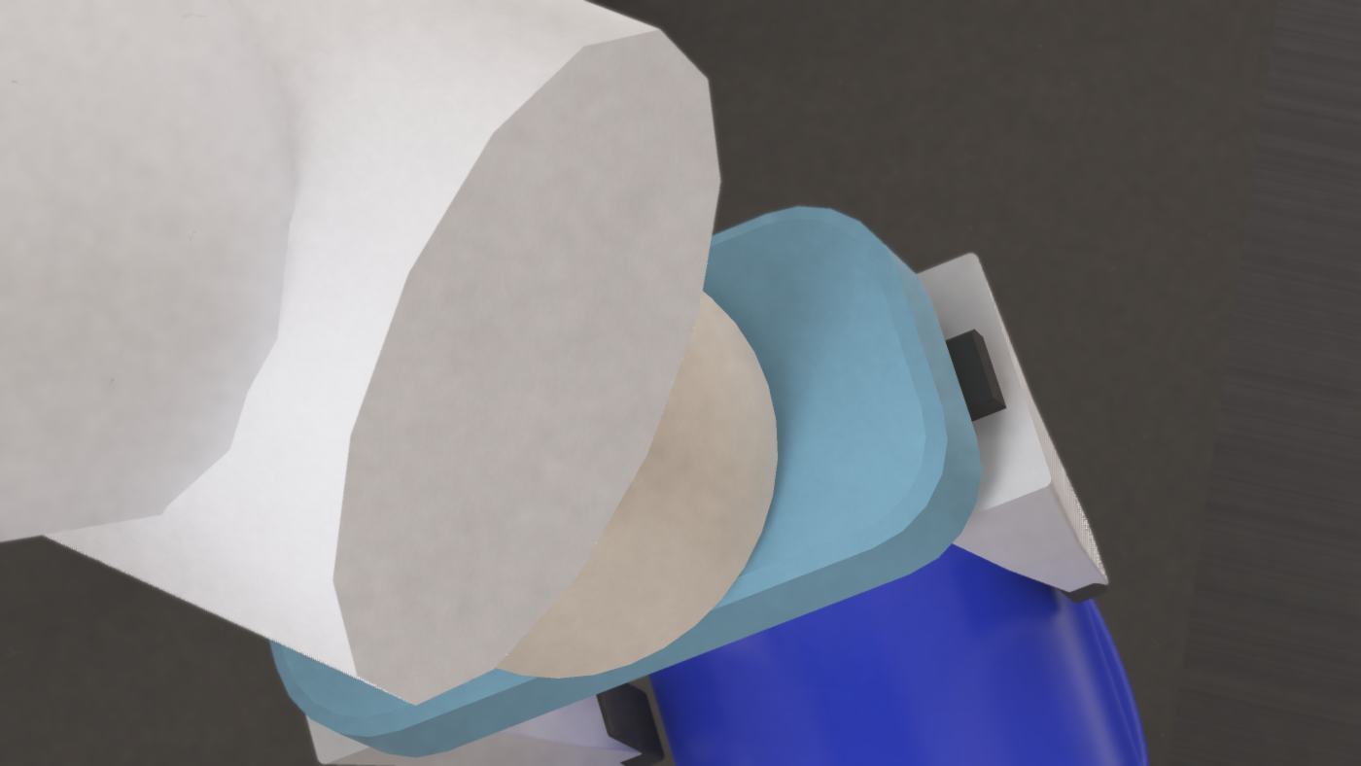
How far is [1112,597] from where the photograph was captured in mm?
2356

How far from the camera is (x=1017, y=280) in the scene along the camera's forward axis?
2553mm

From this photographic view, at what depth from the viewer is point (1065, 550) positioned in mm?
741

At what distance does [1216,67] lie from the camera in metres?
2.71

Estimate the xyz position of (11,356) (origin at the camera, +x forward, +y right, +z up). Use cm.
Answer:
(45.4, -6.7, 0.3)

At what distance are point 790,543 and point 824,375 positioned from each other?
2.6 cm

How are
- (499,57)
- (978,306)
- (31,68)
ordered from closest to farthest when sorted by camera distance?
1. (31,68)
2. (499,57)
3. (978,306)

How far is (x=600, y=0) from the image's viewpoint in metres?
2.75

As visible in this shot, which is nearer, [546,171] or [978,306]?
[546,171]

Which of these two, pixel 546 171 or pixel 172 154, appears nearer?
pixel 172 154

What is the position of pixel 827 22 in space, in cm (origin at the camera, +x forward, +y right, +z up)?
(273.6, 8.9, 21.8)

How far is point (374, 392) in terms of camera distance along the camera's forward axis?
503 mm

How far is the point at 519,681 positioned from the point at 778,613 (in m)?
0.04

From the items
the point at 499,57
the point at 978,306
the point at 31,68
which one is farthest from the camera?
the point at 978,306

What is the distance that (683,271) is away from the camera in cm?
56.8

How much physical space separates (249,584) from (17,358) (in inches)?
2.93

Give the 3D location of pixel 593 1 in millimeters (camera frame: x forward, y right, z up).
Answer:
(2745, -53, 232)

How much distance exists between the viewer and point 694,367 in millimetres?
628

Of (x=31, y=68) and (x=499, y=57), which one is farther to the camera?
(x=499, y=57)

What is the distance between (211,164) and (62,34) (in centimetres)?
2.3

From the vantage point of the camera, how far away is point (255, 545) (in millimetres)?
515

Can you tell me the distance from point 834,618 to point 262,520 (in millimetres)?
279

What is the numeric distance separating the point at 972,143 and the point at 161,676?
2.082 feet
